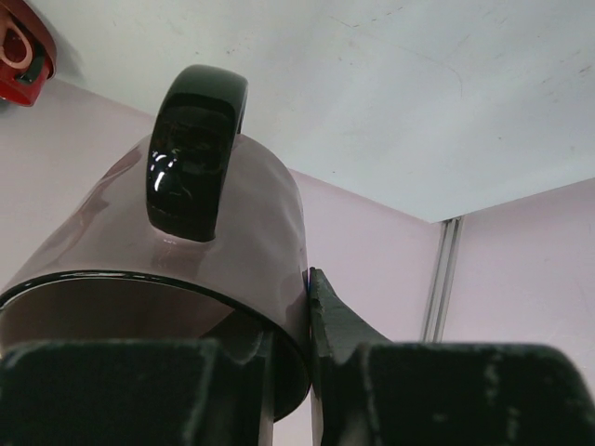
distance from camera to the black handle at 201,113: 7.1 centimeters.
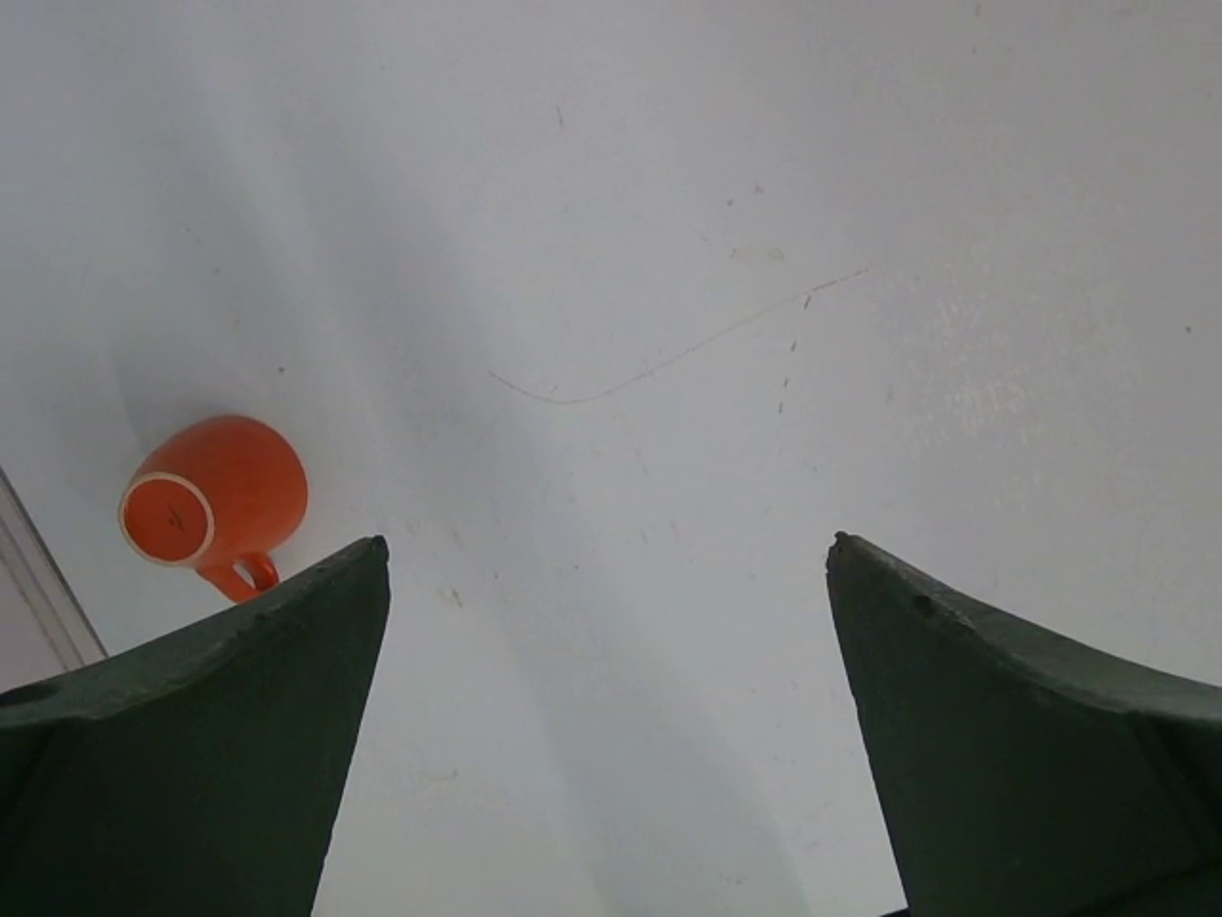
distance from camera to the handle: 32.5 centimeters.
